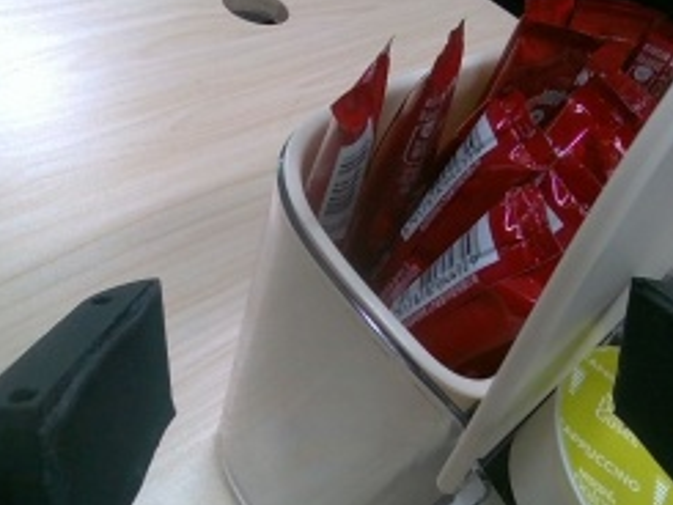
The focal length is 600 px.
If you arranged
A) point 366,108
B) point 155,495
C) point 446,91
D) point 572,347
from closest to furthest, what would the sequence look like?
point 572,347 < point 366,108 < point 446,91 < point 155,495

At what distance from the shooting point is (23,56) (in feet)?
1.103

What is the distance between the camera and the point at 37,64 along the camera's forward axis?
1.099ft

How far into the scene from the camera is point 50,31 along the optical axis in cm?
35.8

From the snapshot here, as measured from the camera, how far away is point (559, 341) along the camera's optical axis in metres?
0.081

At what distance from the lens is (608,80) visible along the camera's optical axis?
173 millimetres

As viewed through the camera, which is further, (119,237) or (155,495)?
(119,237)

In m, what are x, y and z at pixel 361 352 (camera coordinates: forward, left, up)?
(0.113, -0.005, -0.019)

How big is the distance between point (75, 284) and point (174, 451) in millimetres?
85

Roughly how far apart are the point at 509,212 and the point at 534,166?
0.014m

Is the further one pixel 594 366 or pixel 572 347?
pixel 594 366

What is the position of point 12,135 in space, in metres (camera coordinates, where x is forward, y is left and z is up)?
(0.295, 0.161, 0.058)

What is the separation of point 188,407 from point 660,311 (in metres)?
0.187

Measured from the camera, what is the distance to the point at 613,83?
0.566 feet

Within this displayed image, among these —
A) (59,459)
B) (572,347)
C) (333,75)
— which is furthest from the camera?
(333,75)

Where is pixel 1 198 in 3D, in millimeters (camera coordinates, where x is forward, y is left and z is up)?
(268, 151, 24)

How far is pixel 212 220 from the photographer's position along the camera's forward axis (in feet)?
0.968

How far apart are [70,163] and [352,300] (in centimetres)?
23.4

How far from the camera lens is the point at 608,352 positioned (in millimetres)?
139

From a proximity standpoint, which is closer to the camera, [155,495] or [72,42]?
[155,495]

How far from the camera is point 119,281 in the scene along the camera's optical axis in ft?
0.842

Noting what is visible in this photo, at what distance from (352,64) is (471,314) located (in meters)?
0.346

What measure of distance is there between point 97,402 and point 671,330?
0.074 m
